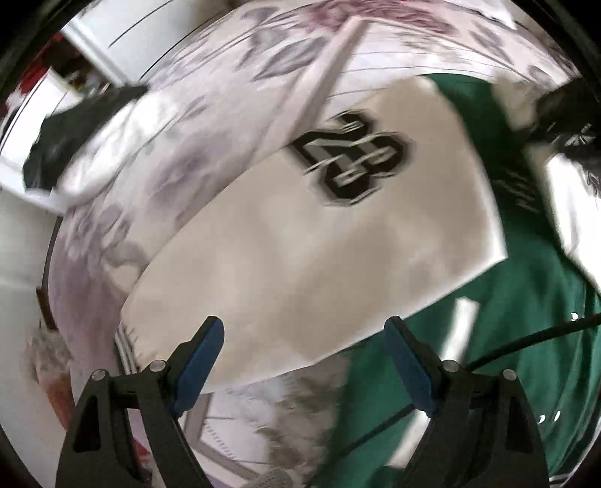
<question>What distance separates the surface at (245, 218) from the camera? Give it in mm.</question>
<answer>roughly 199 millimetres</answer>
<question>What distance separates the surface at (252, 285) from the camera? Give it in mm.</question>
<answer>roughly 183 millimetres</answer>
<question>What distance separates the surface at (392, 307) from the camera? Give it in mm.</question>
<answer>roughly 155 millimetres</answer>
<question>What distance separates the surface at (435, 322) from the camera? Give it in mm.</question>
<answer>roughly 154 millimetres</answer>
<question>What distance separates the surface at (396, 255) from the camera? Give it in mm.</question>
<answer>roughly 163 millimetres</answer>
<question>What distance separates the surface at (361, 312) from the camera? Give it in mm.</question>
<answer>roughly 161 millimetres</answer>
